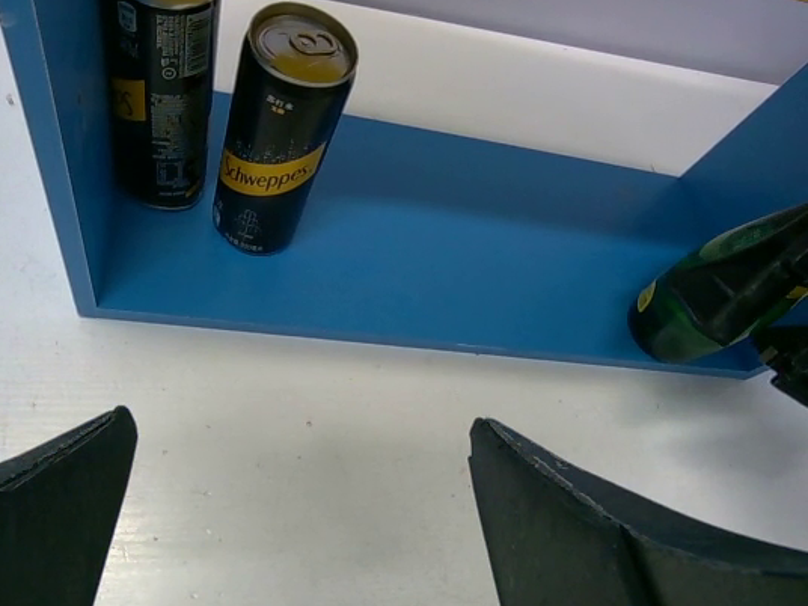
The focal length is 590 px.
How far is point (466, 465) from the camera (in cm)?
38.2
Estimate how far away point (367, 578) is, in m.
0.34
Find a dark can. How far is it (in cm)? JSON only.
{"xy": [300, 56], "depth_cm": 27.2}
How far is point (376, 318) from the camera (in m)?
0.40
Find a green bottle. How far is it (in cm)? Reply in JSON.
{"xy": [745, 278], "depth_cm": 32.0}
